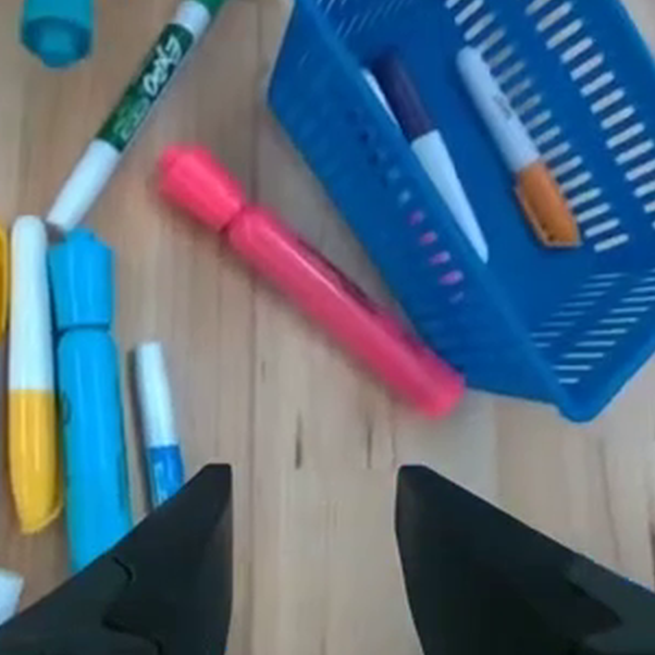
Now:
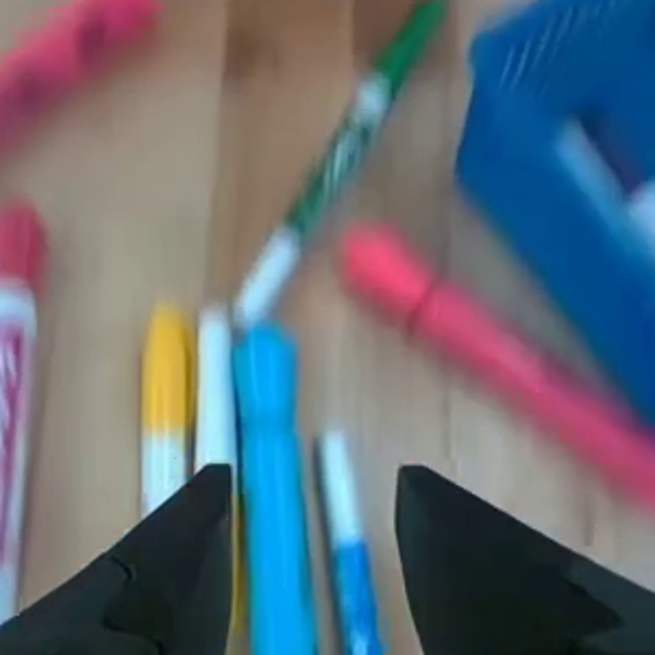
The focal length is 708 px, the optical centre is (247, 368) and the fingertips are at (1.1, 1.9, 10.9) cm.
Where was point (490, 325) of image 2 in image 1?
[297, 246]
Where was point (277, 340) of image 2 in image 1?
[95, 250]
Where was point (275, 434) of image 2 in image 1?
[92, 343]
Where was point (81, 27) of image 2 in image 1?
out of view
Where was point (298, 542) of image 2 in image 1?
[116, 445]
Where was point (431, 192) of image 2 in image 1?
[244, 114]
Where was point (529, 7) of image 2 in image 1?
out of view
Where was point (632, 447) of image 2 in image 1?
[411, 360]
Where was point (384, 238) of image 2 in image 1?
[198, 154]
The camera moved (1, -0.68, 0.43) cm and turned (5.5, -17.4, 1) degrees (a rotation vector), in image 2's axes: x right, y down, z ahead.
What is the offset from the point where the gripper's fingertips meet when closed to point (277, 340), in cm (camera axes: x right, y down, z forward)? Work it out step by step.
In image 1: (95, 250)
Lens distortion: small
Without the rotation = (95, 250) rotated by (-5.5, 17.4, -1) degrees = (312, 322)
Shift in x = 312 − 277 = 35 px
Pixels from centre = 312 − 247 = 65 px
Depth = (focal length × move right − pixels from centre × move ahead) ÷ shift = (708 × 1 − 65 × 0.43) ÷ 35 = (708 − 27.95) ÷ 35 = 680.05 ÷ 35 = 19.4 cm
Right of the camera = (x − centre x) × depth ÷ focal length = (277 − 247) × 19.4 ÷ 708 = 0.8 cm
Down from the camera = (y − centre y) × depth ÷ focal length = (340 − 368) × 19.4 ÷ 708 = -0.8 cm
Offset = (right, down, depth) − fingertips = (0.8, -0.8, 19.4) − (1.1, 1.9, 10.9) = (-0.3, -2.7, 8.5) cm
Is that point where the fingertips would close? no
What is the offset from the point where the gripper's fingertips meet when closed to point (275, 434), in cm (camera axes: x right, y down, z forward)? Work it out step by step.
In image 1: (92, 343)
Lens distortion: small
Without the rotation = (92, 343) rotated by (-5.5, 17.4, -1) degrees = (310, 412)
Shift in x = 310 − 275 = 35 px
Pixels from centre = 310 − 247 = 63 px
Depth = (focal length × move right − pixels from centre × move ahead) ÷ shift = (708 × 1 − 63 × 0.43) ÷ 35 = (708 − 27.09) ÷ 35 = 680.91 ÷ 35 = 19.5 cm
Right of the camera = (x − centre x) × depth ÷ focal length = (275 − 247) × 19.5 ÷ 708 = 0.8 cm
Down from the camera = (y − centre y) × depth ÷ focal length = (434 − 368) × 19.5 ÷ 708 = 1.8 cm
Offset = (right, down, depth) − fingertips = (0.8, 1.8, 19.5) − (1.1, 1.9, 10.9) = (-0.3, -0.1, 8.6) cm
Is that point where the fingertips would close? no
